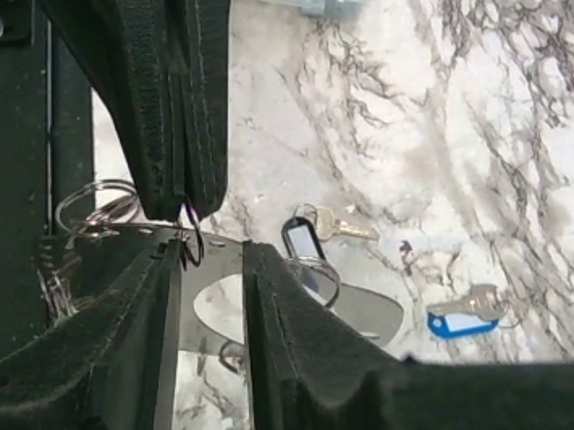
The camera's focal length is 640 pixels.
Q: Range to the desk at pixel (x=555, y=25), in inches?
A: 21.6 inches.
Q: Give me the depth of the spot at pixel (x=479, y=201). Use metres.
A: 0.472 metres.
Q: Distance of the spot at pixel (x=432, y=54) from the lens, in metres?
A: 0.516 metres.
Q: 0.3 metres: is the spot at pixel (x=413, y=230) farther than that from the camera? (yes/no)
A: Yes.
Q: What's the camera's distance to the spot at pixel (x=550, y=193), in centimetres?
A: 48.4 centimetres.
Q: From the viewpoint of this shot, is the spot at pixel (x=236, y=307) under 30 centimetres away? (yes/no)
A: No.
